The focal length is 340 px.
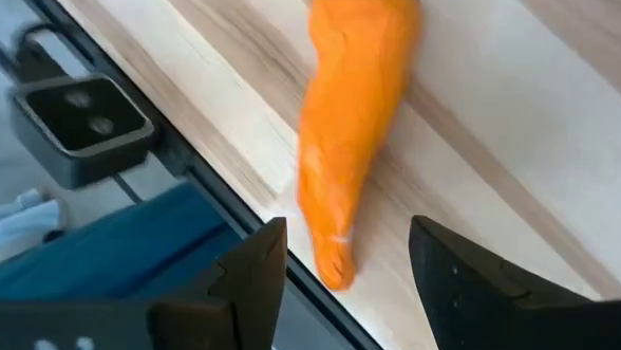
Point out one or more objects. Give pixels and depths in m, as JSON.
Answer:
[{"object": "orange carrot", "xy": [356, 118], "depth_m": 0.103}]

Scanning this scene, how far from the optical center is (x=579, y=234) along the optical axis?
11.1 cm

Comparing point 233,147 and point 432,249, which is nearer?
point 432,249

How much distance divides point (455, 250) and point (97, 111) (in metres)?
0.173

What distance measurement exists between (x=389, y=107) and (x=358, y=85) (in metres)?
0.012

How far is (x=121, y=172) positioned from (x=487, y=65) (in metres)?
0.173

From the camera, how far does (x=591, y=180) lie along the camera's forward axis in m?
0.104

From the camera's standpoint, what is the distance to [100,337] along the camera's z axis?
36 mm

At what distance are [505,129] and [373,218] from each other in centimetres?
6.3

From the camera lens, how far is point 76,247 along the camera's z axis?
65.1 centimetres

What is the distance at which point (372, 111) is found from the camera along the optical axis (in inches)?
4.01

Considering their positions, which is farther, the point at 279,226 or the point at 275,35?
the point at 275,35

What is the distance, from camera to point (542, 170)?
109 mm

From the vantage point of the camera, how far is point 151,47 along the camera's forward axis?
6.78 inches

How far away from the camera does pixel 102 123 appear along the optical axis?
0.168m

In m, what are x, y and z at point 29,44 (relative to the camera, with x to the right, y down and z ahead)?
(-0.155, -0.072, 0.189)

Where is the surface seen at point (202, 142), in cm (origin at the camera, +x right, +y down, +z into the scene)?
(-5.7, -1.7, 18.2)

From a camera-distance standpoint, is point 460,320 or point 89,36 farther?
point 89,36
